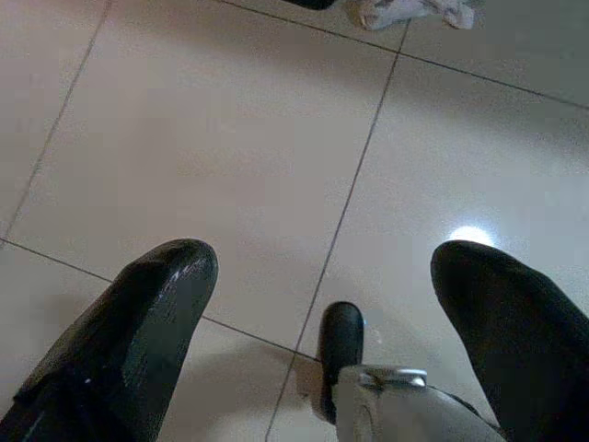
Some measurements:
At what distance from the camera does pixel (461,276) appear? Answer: 9.2cm
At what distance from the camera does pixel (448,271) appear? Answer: 9.7cm
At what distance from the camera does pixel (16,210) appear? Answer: 66.9cm
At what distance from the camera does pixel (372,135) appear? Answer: 64.8cm
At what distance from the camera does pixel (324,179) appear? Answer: 64.5cm
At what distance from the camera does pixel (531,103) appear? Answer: 64.0cm
